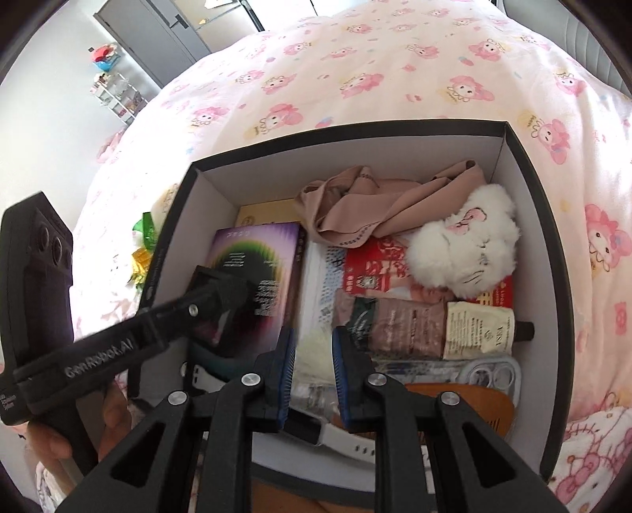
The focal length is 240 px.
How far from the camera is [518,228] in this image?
4.84 inches

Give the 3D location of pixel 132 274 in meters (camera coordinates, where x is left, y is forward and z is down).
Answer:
(0.320, 0.343, 0.008)

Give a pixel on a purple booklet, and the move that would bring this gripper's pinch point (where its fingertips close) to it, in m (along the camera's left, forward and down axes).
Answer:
(257,272), offset (0.051, 0.083, -0.034)

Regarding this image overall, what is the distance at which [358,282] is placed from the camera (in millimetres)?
184

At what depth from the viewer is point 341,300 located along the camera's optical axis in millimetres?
168

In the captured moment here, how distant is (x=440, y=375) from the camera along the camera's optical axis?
0.444 feet

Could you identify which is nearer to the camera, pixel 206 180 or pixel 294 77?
pixel 206 180

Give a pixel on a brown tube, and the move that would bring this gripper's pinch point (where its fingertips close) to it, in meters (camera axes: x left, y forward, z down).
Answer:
(415,324), offset (-0.062, 0.011, -0.003)

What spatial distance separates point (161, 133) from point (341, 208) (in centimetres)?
58.3

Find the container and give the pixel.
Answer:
(525, 158)

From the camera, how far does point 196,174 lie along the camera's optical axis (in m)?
0.219

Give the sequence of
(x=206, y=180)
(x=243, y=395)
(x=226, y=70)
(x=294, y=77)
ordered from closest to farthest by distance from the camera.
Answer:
(x=243, y=395) < (x=206, y=180) < (x=294, y=77) < (x=226, y=70)

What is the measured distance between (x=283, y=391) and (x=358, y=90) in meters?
0.415

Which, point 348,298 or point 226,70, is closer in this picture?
point 348,298

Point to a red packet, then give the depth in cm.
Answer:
(371, 268), 18.4 cm

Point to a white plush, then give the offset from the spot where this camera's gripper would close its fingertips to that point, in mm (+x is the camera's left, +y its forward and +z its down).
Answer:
(466, 245), offset (-92, -2, -51)

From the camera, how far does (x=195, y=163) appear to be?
214 millimetres

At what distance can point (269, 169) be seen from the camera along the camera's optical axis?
212 millimetres

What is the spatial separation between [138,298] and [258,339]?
0.271m

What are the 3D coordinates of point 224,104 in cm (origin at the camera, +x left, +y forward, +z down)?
(19.7, 42.5, -36.8)

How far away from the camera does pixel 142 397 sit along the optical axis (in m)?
0.151

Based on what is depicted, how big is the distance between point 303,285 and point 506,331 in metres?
0.157
